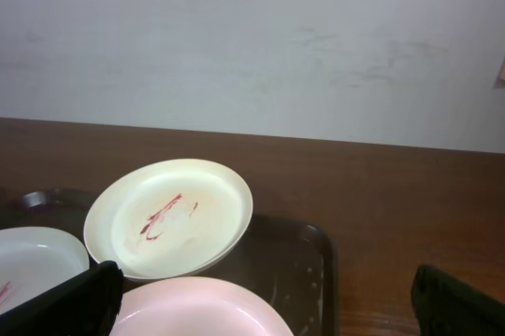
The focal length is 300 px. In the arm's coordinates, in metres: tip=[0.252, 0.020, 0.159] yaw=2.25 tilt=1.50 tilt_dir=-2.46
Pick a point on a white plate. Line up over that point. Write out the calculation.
White plate: pixel (170, 217)
Going straight down, the gripper lands: below the image
Offset right in the image ~ -0.113 m
Offset up in the image ~ 0.225 m
Image right, in the arm's axes = (cos(yaw), sin(yaw)) = (cos(2.25), sin(2.25)) = (-0.628, 0.778)
Image up, in the arm's axes = (-sin(yaw), cos(yaw)) = (-0.778, -0.628)
Move = offset right * image right + offset up * image up = -0.113 * (-0.628, 0.778) + 0.225 * (-0.778, -0.628) = (-0.104, -0.229) m
Goal = tip + move = (0.252, 0.020) + (-0.104, -0.229) = (0.148, -0.209) m
Distance to move = sqrt((-0.104)**2 + (-0.229)**2) = 0.252 m
Lined up before the move (within 0.02 m)? 0.252 >= 0.02, so no
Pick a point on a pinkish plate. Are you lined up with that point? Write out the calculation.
Pinkish plate: pixel (204, 308)
Going straight down, the gripper lands: below the image
Offset right in the image ~ -0.050 m
Offset up in the image ~ 0.105 m
Image right, in the arm's axes = (cos(yaw), sin(yaw)) = (cos(2.25), sin(2.25)) = (-0.628, 0.778)
Image up, in the arm's axes = (-sin(yaw), cos(yaw)) = (-0.778, -0.628)
Move = offset right * image right + offset up * image up = -0.050 * (-0.628, 0.778) + 0.105 * (-0.778, -0.628) = (-0.050, -0.105) m
Goal = tip + move = (0.252, 0.020) + (-0.050, -0.105) = (0.202, -0.085) m
Distance to move = sqrt((-0.050)**2 + (-0.105)**2) = 0.116 m
Lined up (within 0.02 m)? 0.116 >= 0.02, so no
